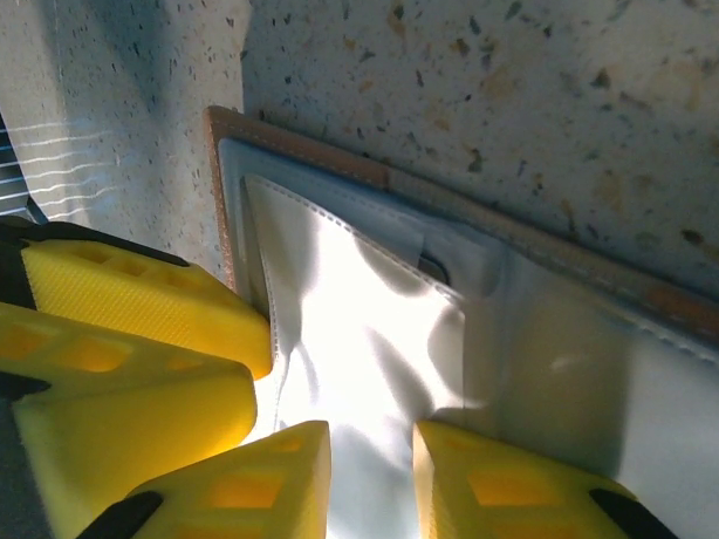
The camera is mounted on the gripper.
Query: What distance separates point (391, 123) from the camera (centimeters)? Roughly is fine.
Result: Maybe 8 cm.
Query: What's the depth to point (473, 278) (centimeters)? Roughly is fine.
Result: It's roughly 7 cm from the lens.
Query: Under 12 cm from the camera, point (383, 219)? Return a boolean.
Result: True
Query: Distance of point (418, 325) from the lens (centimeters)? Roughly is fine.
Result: It's roughly 8 cm from the lens.
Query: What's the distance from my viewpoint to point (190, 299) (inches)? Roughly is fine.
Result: About 4 in from the camera.
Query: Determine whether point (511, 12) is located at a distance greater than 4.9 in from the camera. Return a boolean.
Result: False
